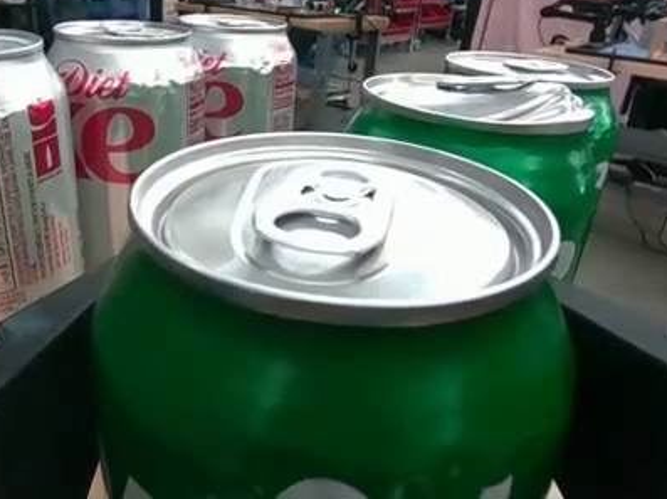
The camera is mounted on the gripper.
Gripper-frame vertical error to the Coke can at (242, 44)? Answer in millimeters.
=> The up/down move of the end effector in its own frame that lines it up with the Coke can at (242, 44) is 31 millimeters up.
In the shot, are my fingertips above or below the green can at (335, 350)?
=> The fingertips appear above the green can at (335, 350) in the shot.
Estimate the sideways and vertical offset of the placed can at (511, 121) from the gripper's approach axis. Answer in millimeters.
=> Move 41 millimeters to the right and 28 millimeters up.
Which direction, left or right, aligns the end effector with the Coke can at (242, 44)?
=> From what I can see, left.
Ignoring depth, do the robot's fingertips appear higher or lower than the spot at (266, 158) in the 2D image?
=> In the 2D image, the robot's fingertips appear lower than the spot at (266, 158).
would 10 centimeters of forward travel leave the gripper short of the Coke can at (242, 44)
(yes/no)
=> Yes
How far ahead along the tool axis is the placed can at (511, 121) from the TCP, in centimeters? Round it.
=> About 2 centimeters, forward only.
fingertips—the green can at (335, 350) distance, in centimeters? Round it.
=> About 5 centimeters straight-line.
